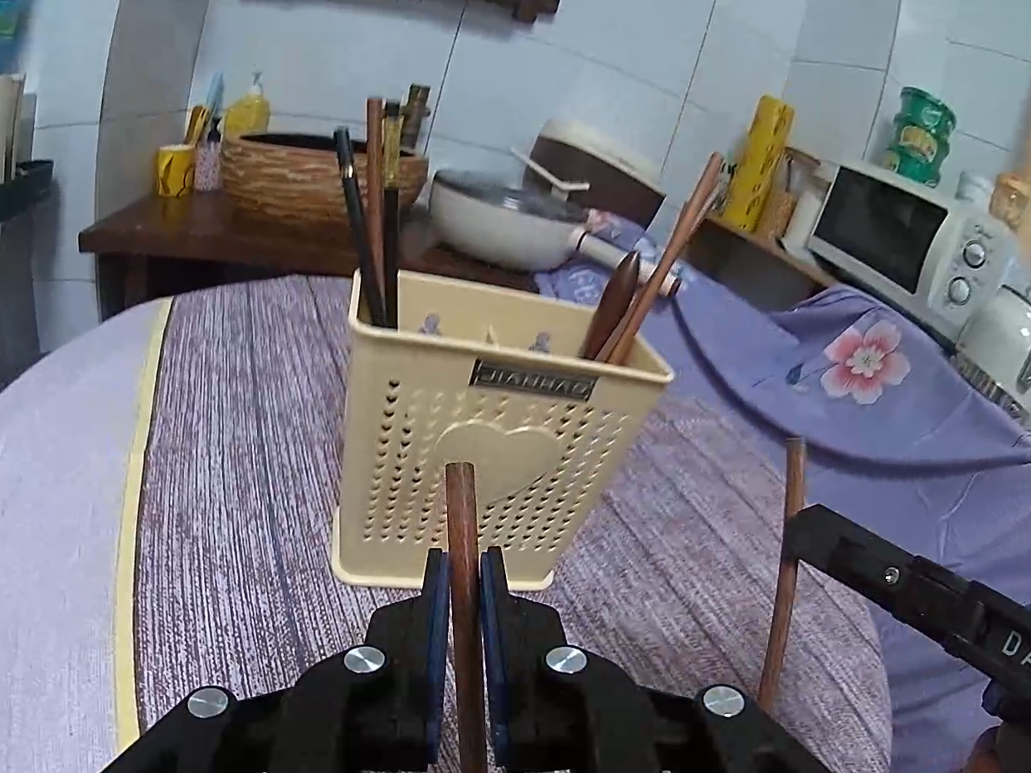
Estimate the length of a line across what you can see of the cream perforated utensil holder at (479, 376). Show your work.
True span ~ 13.0 cm
Edge pixels: (345, 425), (628, 446)
Apparent span = sqrt((628 - 345)**2 + (446 - 425)**2) = 284 px
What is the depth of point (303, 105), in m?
0.942
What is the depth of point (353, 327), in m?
0.180
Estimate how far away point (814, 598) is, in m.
0.338
